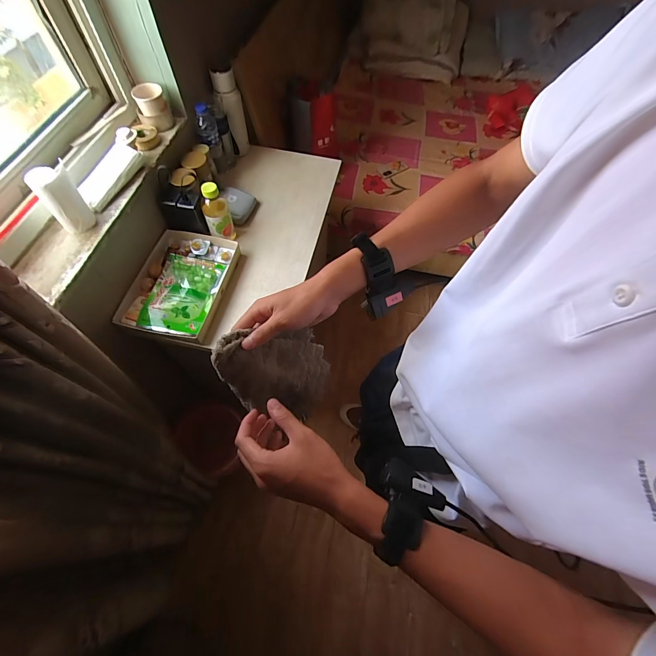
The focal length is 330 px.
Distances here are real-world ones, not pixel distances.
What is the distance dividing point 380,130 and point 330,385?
1.271 m

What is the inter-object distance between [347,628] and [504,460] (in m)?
1.121

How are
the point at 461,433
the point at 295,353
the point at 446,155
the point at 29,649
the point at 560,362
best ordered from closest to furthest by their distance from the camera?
the point at 560,362 → the point at 461,433 → the point at 295,353 → the point at 29,649 → the point at 446,155

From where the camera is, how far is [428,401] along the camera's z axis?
1.267ft

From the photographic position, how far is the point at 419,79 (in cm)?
177.3

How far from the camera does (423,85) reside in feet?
5.829

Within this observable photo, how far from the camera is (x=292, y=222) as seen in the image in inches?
39.64

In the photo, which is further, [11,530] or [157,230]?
[157,230]

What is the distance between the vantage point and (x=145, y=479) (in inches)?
29.45

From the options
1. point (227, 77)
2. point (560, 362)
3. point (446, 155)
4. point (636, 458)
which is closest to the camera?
point (636, 458)

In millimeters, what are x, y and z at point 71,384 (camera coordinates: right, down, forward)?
(-366, 81, 477)

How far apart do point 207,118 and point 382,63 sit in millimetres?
1387

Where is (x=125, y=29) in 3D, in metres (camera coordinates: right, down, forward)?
(-0.478, -0.705, 0.788)

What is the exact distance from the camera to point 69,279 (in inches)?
25.91

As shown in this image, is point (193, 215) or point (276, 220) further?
point (276, 220)

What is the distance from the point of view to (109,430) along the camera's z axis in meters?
0.576

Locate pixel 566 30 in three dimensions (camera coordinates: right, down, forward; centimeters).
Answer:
(123.7, -154.6, 173.1)

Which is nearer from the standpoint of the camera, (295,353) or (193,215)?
(295,353)

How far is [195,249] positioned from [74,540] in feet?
2.235

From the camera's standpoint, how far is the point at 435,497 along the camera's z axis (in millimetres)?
356

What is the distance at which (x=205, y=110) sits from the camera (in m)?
0.921

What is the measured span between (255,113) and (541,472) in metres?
1.299

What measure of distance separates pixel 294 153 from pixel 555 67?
1684 mm
